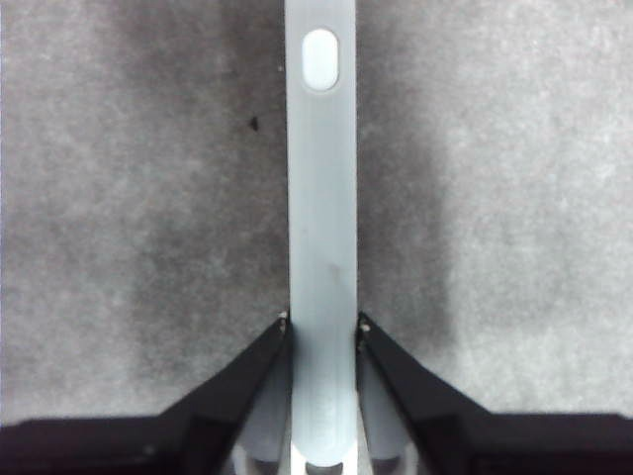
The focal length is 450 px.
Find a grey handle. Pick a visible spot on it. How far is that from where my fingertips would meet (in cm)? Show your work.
Where the fingertips would meet: at (323, 328), depth ≈ 13.3 cm
Grey handle: at (318, 228), depth ≈ 11.4 cm
Forward = object depth − fingertip depth = 11.4 − 13.3 = -1.9 cm
Right of the fingertips ≈ -0.1 cm
Down from the fingertips ≈ -2.9 cm
Straight-line distance = √(forward² + right² + down²) = √((-1.9)² + (-0.1)² + (-2.9)²) = 3.5 cm
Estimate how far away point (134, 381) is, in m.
0.128
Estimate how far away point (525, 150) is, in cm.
14.6
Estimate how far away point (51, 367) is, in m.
0.125
